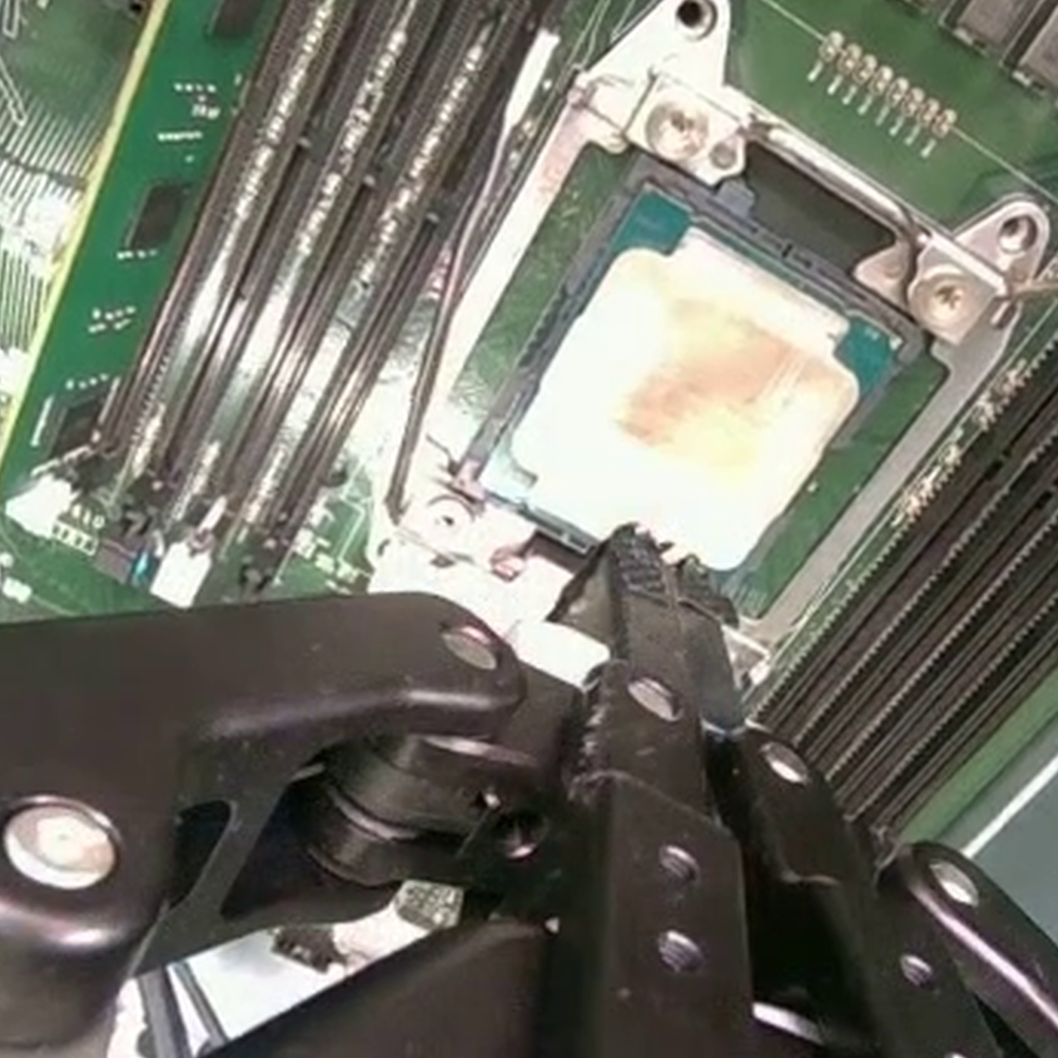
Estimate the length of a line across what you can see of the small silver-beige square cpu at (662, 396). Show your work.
Physical size ≈ 4.3 cm
Endpoints: (566, 339), (805, 483)
Size in pixels = sqrt((805 - 566)^2 + (483 - 339)^2) = 279 px
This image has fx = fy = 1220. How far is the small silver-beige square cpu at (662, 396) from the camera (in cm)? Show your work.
Distance = focal length * physical size / size in pixels = 1220 * 4.3 / 279 = 18.8 cm
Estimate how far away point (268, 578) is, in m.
0.204
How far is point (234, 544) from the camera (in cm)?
20.0
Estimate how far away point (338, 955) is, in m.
0.261
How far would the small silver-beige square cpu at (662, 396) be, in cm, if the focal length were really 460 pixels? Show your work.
Distance = focal length * physical size / size in pixels = 460 * 4.3 / 279 = 7.1 cm
